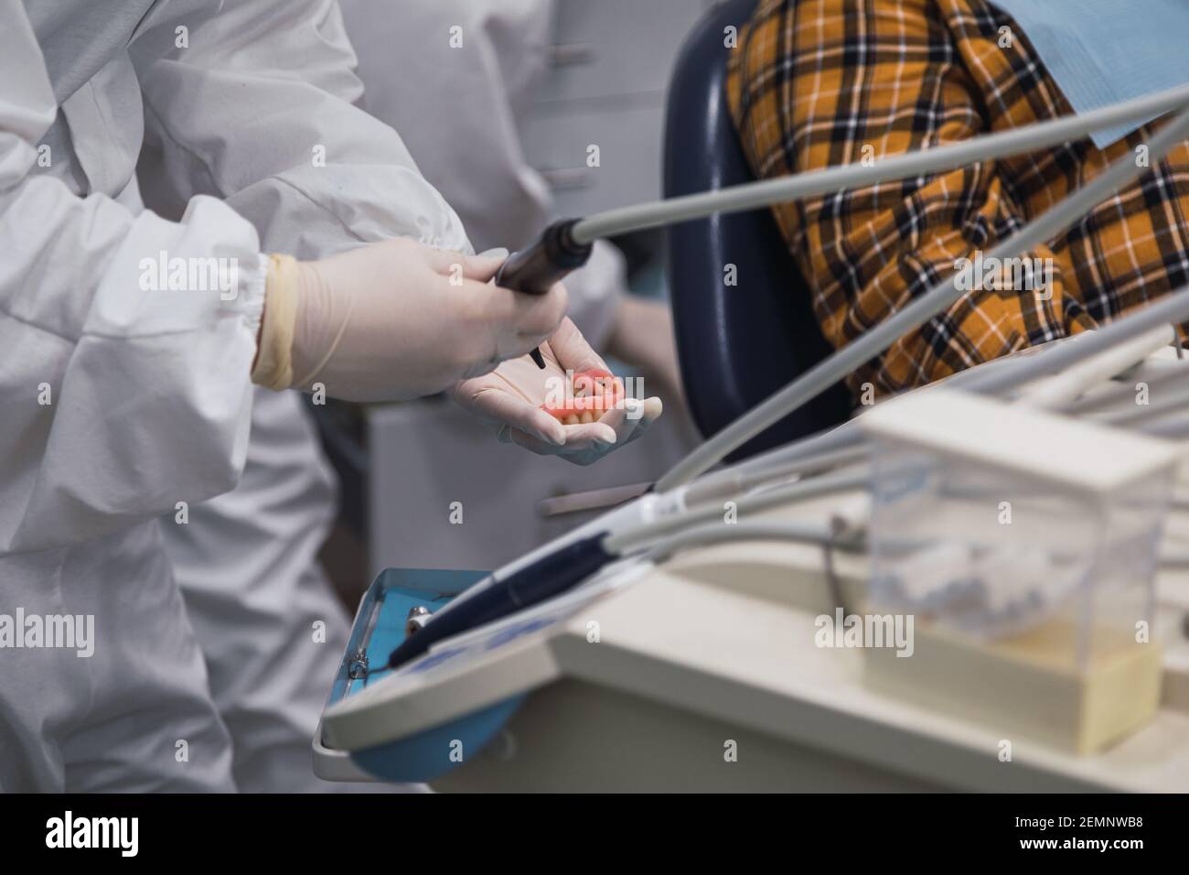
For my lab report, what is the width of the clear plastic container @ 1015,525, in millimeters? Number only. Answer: 128
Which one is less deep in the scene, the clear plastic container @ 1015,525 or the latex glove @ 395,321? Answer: clear plastic container
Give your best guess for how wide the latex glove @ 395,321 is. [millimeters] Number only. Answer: 93
